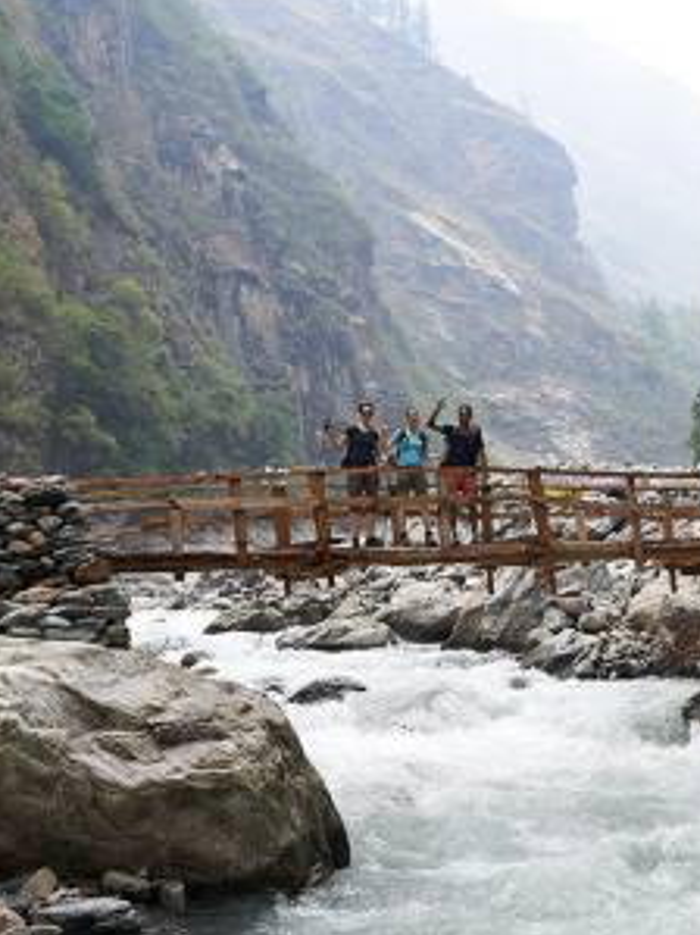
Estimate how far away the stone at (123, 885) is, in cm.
894.5
